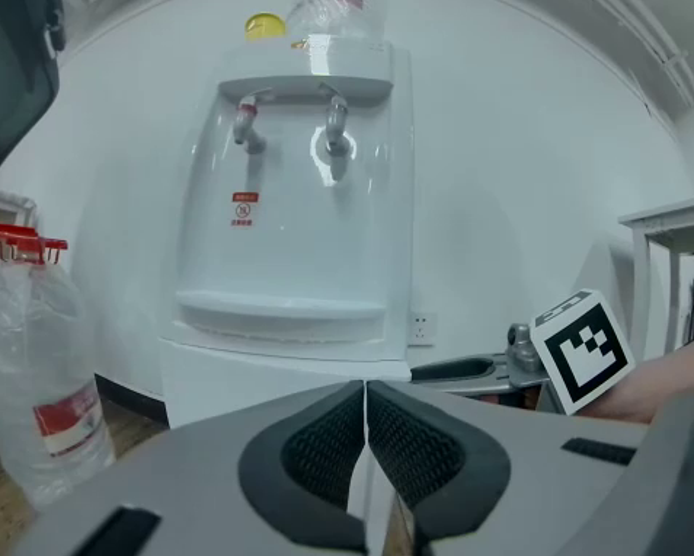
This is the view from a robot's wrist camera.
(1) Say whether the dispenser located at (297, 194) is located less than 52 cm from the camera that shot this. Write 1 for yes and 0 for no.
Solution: 1
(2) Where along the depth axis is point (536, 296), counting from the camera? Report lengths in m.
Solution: 0.514 m
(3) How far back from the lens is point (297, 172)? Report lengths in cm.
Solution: 25.8 cm
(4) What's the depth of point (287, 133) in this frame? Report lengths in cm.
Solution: 25.8 cm
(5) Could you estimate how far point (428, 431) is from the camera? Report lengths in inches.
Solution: 2.4 in
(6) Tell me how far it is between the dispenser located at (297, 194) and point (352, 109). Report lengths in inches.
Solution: 5.7 in
